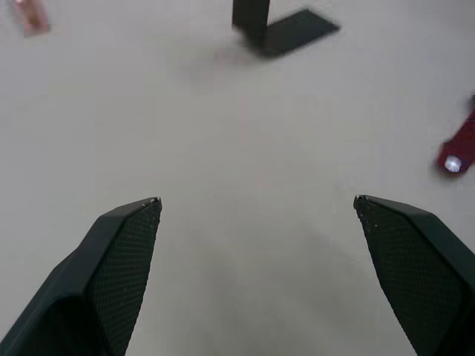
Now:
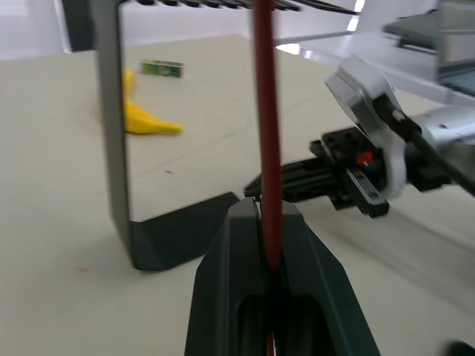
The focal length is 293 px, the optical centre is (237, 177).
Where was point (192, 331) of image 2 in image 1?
on the gripper
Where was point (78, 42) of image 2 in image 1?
out of view
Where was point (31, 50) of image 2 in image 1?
out of view
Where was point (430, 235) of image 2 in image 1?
out of view
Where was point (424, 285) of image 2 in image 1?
out of view
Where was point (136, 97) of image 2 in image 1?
out of view
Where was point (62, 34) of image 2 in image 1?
out of view
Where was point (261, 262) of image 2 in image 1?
on the gripper
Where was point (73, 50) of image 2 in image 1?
out of view
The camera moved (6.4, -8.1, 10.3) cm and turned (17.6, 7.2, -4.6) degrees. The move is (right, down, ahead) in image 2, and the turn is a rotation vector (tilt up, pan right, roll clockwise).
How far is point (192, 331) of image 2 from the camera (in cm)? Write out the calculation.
Same point in image 1: it moves with the camera, so can't triangulate
Depth ~ 5.5 cm
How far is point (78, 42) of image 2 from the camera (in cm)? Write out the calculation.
Same point in image 1: out of view, so can't triangulate
Depth ~ 63.5 cm
